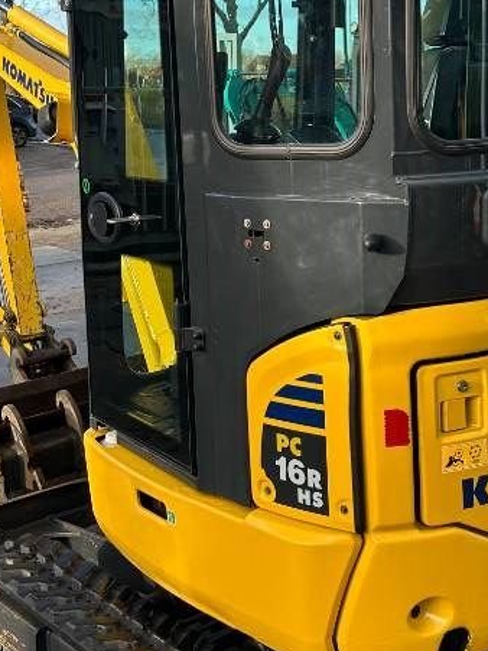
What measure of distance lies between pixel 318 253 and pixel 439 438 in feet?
1.63

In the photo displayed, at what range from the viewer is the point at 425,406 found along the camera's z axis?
7.69 feet

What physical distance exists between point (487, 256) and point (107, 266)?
120 cm

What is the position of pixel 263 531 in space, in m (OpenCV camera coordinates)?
(0.05, 0.48, 2.53)

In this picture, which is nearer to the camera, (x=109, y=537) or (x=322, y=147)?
(x=322, y=147)

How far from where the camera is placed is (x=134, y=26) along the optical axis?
9.10 ft

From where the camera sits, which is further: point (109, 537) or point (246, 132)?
point (109, 537)

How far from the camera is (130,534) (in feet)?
10.1

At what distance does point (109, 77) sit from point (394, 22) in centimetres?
104

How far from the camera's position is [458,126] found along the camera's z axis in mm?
2261

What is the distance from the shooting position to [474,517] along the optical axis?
247cm

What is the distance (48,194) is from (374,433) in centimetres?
1629

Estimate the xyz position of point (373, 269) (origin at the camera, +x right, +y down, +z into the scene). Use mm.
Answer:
(277, -121, 2262)

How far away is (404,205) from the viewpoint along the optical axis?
7.17 ft

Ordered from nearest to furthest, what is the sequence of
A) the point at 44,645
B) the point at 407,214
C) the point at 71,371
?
the point at 407,214 < the point at 44,645 < the point at 71,371

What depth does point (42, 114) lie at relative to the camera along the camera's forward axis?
3647 millimetres

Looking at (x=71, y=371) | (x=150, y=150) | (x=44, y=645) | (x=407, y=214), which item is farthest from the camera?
(x=71, y=371)

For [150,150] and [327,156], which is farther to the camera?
[150,150]

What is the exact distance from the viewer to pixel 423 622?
2499mm

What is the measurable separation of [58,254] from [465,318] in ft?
32.8

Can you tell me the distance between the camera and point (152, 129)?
9.00ft

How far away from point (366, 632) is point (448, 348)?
2.22 feet

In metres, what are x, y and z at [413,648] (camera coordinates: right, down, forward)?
(0.40, 0.75, 2.49)
